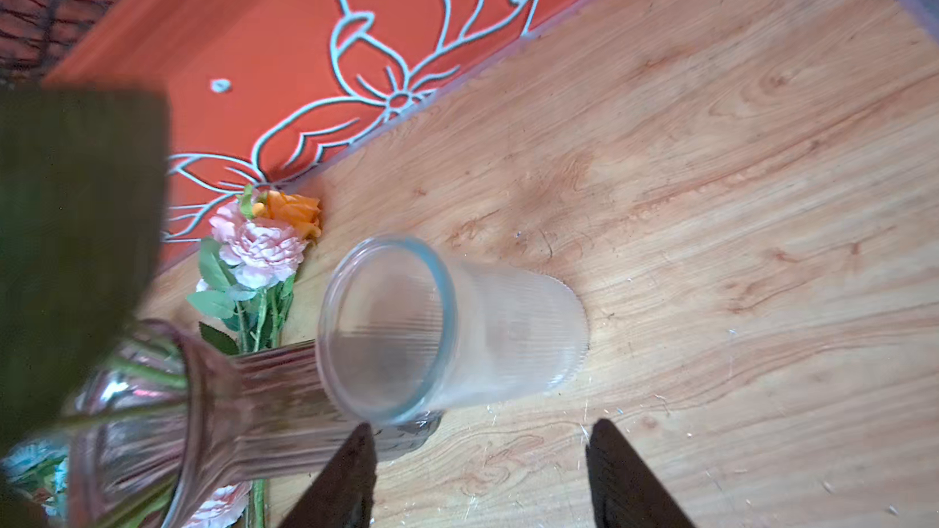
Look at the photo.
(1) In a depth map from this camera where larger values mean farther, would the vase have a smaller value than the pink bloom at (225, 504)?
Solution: Yes
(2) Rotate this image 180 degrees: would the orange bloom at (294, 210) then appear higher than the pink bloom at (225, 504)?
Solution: No
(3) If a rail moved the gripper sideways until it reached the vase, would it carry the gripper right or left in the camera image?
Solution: Left
